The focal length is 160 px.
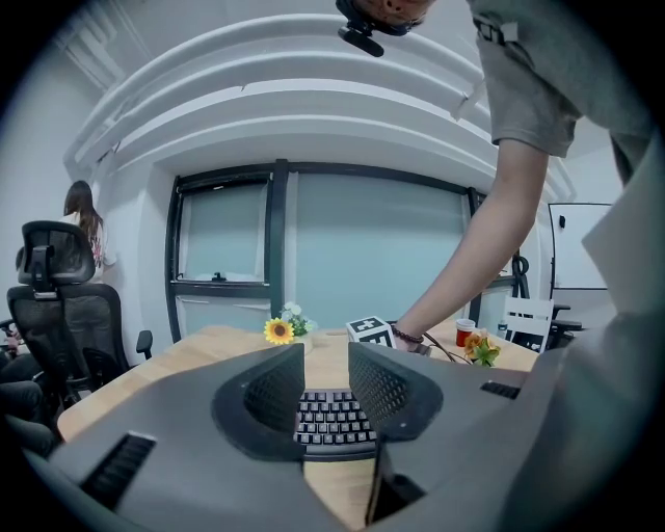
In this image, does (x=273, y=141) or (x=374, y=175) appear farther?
(x=374, y=175)

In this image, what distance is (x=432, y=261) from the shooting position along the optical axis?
43.72 inches

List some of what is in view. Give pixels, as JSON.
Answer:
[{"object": "windows", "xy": [365, 260]}]

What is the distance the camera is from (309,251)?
3.400ft

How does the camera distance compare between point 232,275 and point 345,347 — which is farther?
point 232,275

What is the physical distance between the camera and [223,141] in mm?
649

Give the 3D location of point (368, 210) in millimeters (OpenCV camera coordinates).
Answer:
(267, -400, 1058)

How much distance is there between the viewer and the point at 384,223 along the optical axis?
1.070 metres

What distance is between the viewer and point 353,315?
107.0cm

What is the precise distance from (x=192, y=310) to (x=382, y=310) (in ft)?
4.748

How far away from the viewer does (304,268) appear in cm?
103.8

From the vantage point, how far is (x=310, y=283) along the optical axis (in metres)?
1.043

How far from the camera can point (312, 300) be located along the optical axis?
104.8 cm

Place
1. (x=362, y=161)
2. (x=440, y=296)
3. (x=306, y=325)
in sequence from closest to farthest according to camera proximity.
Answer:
1. (x=440, y=296)
2. (x=306, y=325)
3. (x=362, y=161)

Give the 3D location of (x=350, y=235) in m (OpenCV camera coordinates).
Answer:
(0.137, -0.216, 1.053)

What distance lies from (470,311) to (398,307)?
80.8 cm

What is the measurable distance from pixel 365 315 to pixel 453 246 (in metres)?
0.949

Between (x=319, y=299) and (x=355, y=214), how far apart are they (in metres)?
0.640
